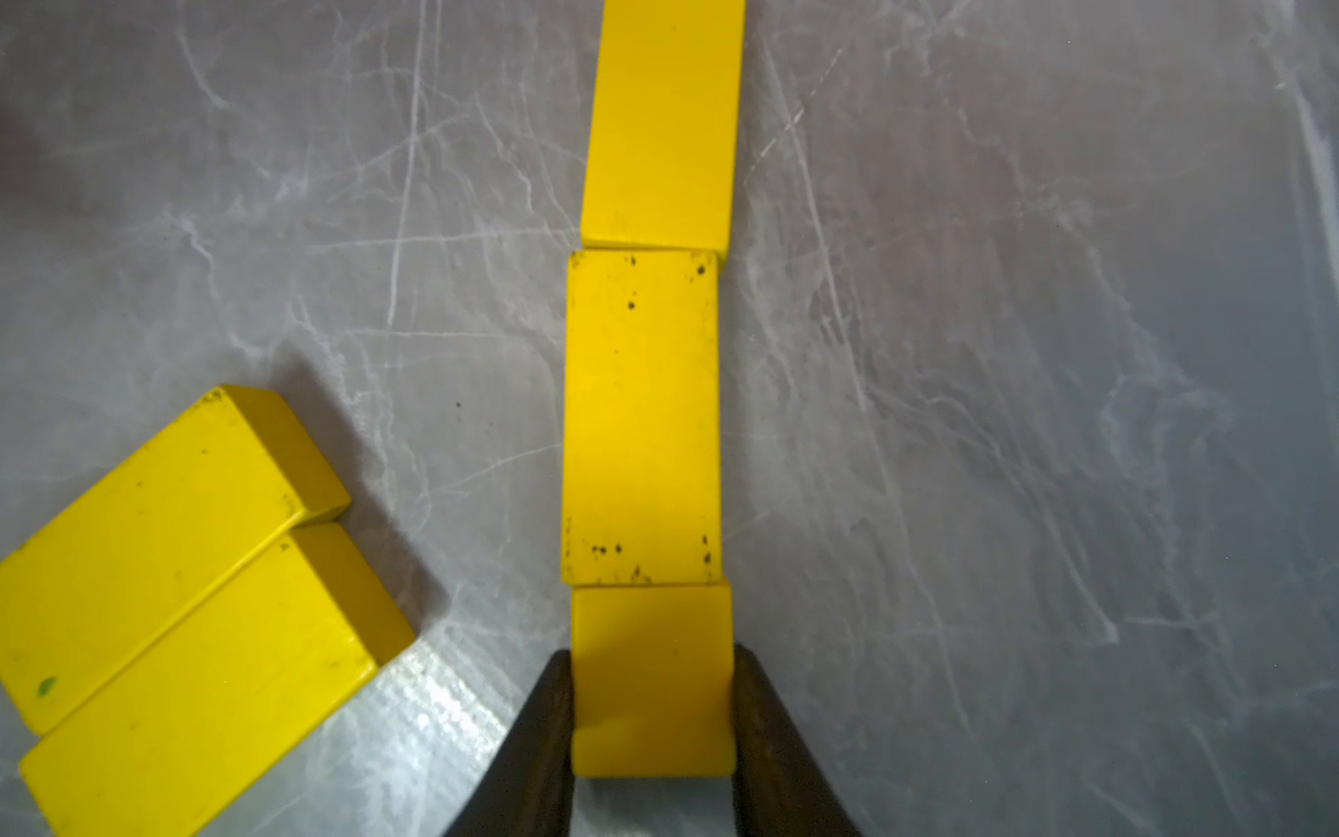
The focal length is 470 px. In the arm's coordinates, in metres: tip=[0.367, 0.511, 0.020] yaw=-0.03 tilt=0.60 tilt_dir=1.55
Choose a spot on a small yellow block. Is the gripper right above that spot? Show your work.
Small yellow block: at (653, 637)
Spot straight below the gripper: (658, 676)
Gap right in the picture ≈ 0.000 m
Gap up in the picture ≈ 0.010 m
Picture right, in the arm's axes = (cos(yaw), sin(yaw)) = (cos(-0.03), sin(-0.03)) = (1.000, -0.030)
Picture up, in the arm's axes = (-sin(yaw), cos(yaw)) = (0.030, 1.000)
Move = gap right * picture right + gap up * picture up = 0.000 * (1.000, -0.030) + 0.010 * (0.030, 1.000) = (0.000, 0.010) m
Target = tip + move = (0.367, 0.511) + (0.000, 0.010) = (0.367, 0.521) m
Length of the move = sqrt(0.000^2 + 0.010^2) = 0.010 m
Lined up (within 0.02 m)? 0.010 < 0.02, so yes
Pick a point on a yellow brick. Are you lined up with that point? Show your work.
Yellow brick: at (671, 47)
Spot straight below the gripper: (658, 676)
Gap right in the picture ≈ 0.002 m
Gap up in the picture ≈ 0.125 m
Picture right, in the arm's axes = (cos(yaw), sin(yaw)) = (cos(-0.03), sin(-0.03)) = (1.000, -0.030)
Picture up, in the arm's axes = (-sin(yaw), cos(yaw)) = (0.030, 1.000)
Move = gap right * picture right + gap up * picture up = 0.002 * (1.000, -0.030) + 0.125 * (0.030, 1.000) = (0.006, 0.125) m
Target = tip + move = (0.367, 0.511) + (0.006, 0.125) = (0.373, 0.636) m
Length of the move = sqrt(0.006^2 + 0.125^2) = 0.125 m
Lined up (within 0.02 m)? 0.125 >= 0.02, so no
